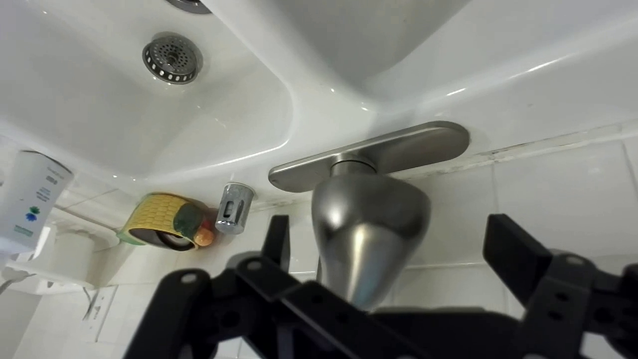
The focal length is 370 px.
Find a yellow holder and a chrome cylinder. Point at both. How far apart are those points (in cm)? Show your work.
Yellow holder: at (162, 216), depth ≈ 56.0 cm
Chrome cylinder: at (235, 208), depth ≈ 51.1 cm
Difference across the image ≈ 12.3 cm
Depth difference = 56.0 − 51.1 = 4.9 cm
Total distance = √(difference across the image² + depth difference²) = √(12.3² + 4.9²) = 13.2 cm
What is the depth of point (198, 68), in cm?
59.9
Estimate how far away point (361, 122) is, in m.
0.380
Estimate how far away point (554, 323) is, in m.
0.082
